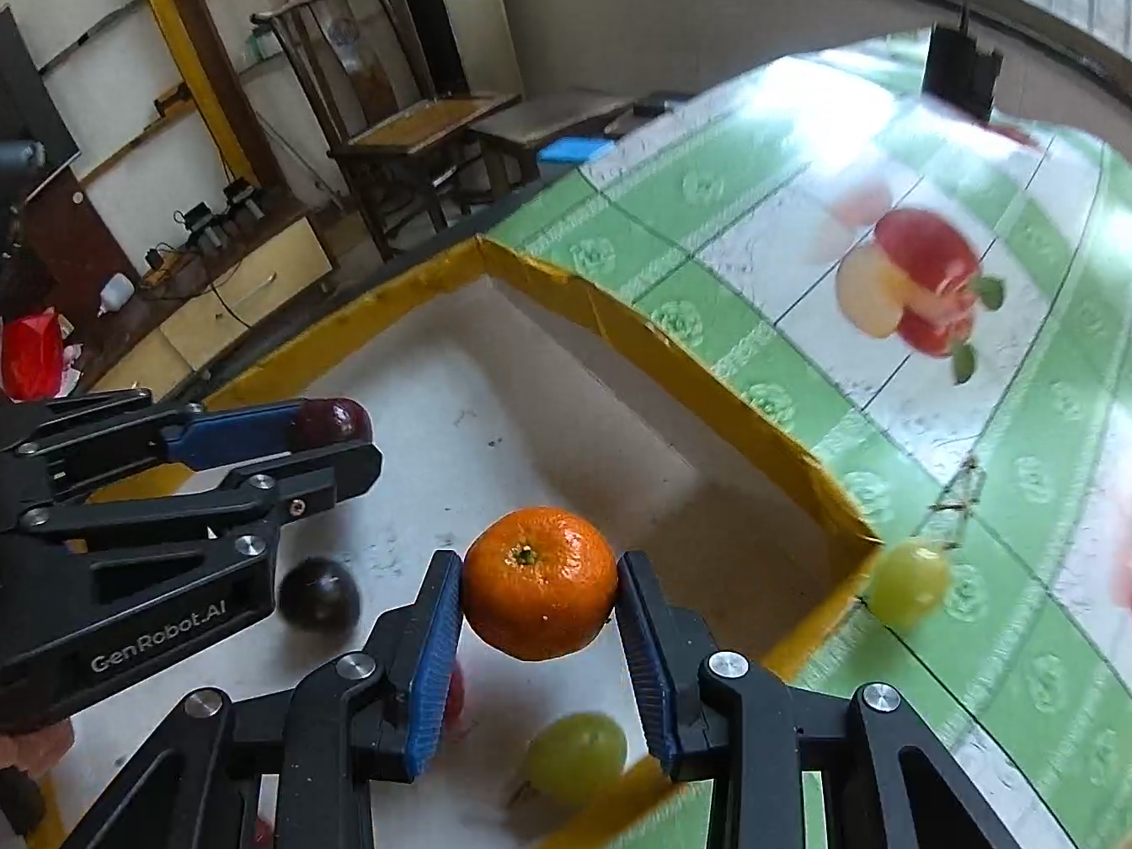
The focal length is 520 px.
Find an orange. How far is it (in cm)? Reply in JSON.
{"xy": [541, 580], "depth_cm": 10.5}
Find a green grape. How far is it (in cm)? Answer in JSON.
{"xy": [574, 759], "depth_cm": 10.6}
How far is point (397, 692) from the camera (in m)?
0.073
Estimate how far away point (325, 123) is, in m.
1.273
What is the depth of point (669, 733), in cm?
6.9
